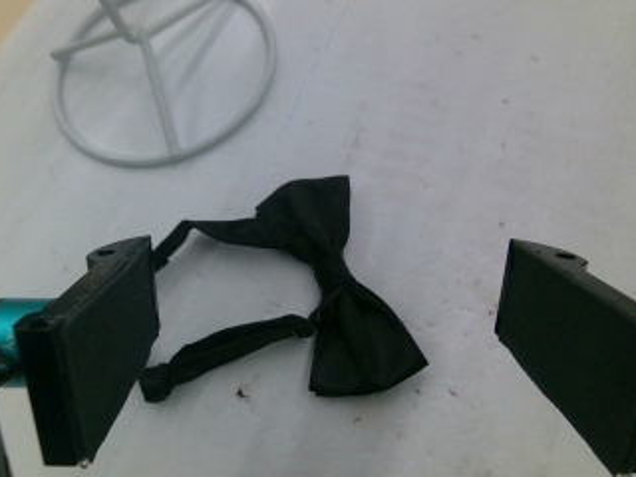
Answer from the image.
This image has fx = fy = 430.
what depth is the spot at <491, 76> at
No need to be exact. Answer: Somewhere near 24 centimeters.
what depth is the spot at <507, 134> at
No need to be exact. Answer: Somewhere near 22 centimeters.
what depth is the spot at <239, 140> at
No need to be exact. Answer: Somewhere near 23 centimeters.
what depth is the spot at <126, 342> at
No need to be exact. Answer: Somewhere near 7 centimeters.
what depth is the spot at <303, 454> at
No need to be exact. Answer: Somewhere near 18 centimeters.
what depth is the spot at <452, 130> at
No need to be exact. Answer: Somewhere near 23 centimeters.
